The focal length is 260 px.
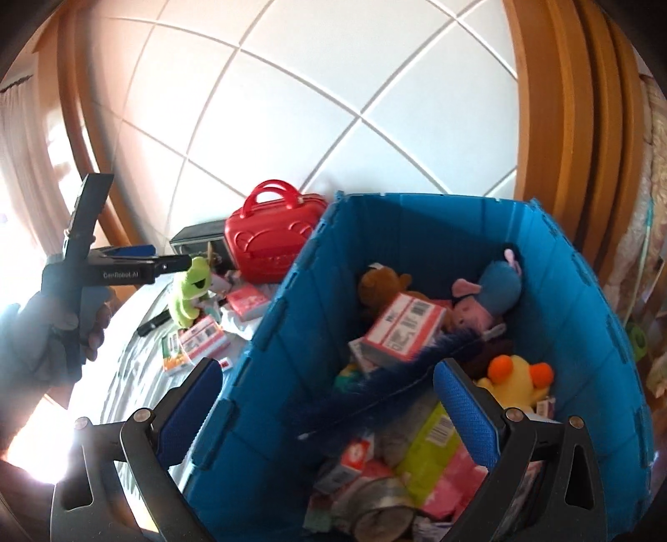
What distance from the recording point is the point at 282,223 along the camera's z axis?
0.666 metres

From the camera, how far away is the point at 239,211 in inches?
27.47

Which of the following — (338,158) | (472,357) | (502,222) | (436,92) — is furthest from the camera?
(338,158)

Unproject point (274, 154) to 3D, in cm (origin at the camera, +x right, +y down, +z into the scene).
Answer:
(-17.8, -39.8, 70.7)

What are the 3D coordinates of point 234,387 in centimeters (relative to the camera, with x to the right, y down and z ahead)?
(-8.1, 8.4, 19.1)

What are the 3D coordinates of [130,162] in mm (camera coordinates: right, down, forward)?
(-838, -509, 738)

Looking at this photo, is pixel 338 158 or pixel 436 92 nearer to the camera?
pixel 436 92

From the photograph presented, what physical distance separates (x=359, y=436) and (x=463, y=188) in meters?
0.732

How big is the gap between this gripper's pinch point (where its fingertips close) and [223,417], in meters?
0.117

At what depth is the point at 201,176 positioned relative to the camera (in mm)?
778

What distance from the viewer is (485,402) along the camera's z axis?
73 millimetres

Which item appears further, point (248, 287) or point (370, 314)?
point (248, 287)

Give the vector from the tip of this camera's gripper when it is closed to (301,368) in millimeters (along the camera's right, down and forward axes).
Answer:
(-37, 61, 162)

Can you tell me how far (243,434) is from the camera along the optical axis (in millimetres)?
187

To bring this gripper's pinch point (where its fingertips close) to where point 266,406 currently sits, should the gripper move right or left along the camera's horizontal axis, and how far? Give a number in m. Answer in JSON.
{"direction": "left", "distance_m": 0.064}

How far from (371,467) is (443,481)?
3.66 inches

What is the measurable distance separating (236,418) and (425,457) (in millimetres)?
227

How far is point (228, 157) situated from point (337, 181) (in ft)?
1.219

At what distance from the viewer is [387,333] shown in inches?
13.83

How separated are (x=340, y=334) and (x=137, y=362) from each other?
0.669 m

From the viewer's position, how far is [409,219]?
503 millimetres

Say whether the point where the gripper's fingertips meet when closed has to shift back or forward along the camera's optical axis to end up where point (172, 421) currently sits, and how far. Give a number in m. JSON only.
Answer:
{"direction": "back", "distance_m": 0.063}

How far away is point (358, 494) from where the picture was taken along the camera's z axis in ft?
0.720

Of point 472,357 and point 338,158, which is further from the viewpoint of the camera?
point 338,158

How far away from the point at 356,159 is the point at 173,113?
2.160 ft

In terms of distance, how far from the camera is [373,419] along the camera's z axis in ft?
0.880

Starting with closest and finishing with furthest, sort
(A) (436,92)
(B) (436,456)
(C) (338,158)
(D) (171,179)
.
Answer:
1. (B) (436,456)
2. (A) (436,92)
3. (C) (338,158)
4. (D) (171,179)
